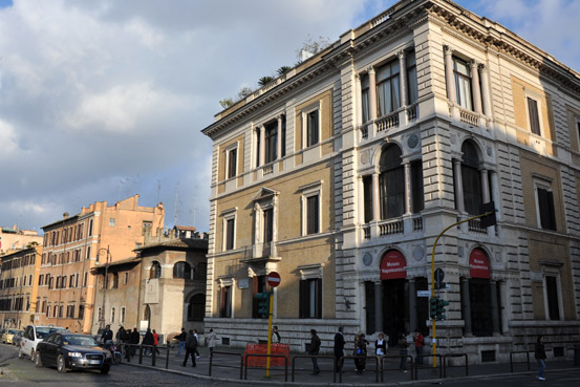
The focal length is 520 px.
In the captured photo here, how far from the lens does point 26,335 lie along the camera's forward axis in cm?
2365

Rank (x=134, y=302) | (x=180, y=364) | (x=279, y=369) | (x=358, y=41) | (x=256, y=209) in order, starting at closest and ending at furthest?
(x=279, y=369) → (x=180, y=364) → (x=358, y=41) → (x=256, y=209) → (x=134, y=302)

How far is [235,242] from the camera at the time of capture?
34661 mm

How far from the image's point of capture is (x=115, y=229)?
58647 mm

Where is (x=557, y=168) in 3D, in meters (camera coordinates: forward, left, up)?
(29.15, -14.77, 1.39)

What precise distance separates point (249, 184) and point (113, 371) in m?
17.6

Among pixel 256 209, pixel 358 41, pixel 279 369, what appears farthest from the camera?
pixel 256 209

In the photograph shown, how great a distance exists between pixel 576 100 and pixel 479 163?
1188 cm

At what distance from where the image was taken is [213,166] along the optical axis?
3937 cm

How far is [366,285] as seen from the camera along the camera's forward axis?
25.0 m

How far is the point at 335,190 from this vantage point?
27.6 m

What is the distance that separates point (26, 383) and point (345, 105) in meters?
19.5

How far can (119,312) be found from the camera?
47.3 meters

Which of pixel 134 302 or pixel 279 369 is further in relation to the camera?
pixel 134 302

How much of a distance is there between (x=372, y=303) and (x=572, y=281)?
36.8 feet

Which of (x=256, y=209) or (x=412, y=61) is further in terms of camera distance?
(x=256, y=209)

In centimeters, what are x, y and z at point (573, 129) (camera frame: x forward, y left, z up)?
(3109, -1668, 377)

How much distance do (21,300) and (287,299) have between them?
188ft

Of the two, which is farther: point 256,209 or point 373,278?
point 256,209

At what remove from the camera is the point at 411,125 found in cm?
2381

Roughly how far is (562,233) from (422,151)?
419 inches

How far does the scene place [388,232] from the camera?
24100 mm

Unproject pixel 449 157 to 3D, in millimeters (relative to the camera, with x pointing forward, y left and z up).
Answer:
(22847, -6922, 1550)
